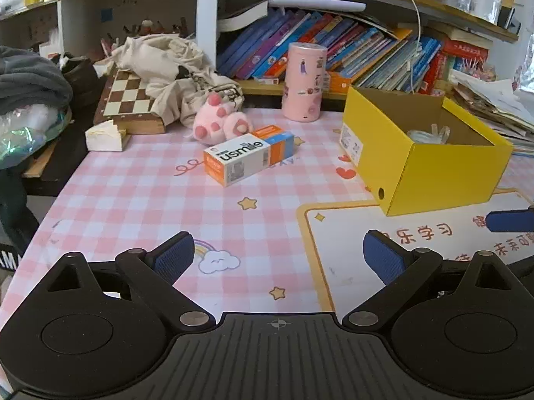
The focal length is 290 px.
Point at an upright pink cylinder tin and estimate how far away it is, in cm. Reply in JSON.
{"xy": [304, 82], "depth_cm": 57.5}
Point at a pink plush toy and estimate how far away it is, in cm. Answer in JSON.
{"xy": [221, 124], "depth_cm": 46.9}
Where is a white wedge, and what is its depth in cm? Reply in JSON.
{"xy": [104, 138], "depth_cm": 44.8}
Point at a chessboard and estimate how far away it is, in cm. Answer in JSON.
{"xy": [129, 99], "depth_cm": 50.2}
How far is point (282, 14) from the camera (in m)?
0.607
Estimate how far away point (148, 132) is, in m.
0.515
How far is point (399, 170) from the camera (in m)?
0.352
